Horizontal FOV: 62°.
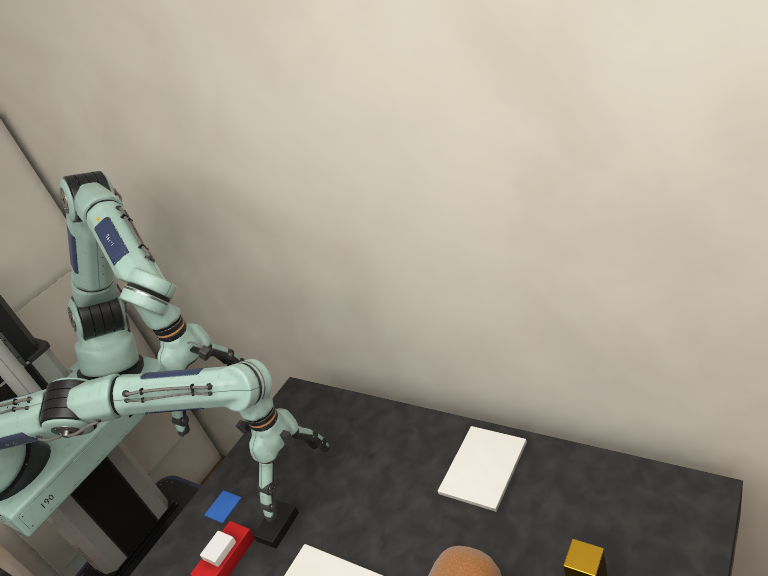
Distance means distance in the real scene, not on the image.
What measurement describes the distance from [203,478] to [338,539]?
4.839ft

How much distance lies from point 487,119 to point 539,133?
91mm

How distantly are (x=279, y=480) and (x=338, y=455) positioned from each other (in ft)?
0.482

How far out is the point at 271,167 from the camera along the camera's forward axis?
1420 millimetres

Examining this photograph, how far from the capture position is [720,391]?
3.958ft

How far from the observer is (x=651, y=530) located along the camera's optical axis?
3.786 feet

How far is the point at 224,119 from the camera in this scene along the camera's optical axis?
4.579ft

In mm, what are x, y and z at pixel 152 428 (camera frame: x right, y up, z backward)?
(-853, -518, -2366)

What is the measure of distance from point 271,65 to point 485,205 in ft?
1.612

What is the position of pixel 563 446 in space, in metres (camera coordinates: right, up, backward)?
(0.376, -0.332, -1.347)

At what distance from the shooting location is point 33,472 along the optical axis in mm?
1503

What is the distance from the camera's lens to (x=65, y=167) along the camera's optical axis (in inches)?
72.70

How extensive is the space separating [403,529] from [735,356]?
2.318ft

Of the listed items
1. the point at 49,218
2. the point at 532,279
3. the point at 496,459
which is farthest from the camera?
the point at 49,218

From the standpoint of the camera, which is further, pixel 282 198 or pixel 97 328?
pixel 97 328

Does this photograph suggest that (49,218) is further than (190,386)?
Yes

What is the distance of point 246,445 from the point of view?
160.5cm

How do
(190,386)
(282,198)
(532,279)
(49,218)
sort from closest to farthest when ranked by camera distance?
(190,386) → (532,279) → (282,198) → (49,218)

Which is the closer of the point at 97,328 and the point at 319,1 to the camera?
the point at 319,1

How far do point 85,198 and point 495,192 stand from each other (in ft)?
2.716

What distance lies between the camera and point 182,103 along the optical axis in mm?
1429

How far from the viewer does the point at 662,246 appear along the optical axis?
42.24 inches

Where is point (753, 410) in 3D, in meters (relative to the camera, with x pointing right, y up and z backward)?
(0.689, -0.228, -1.197)
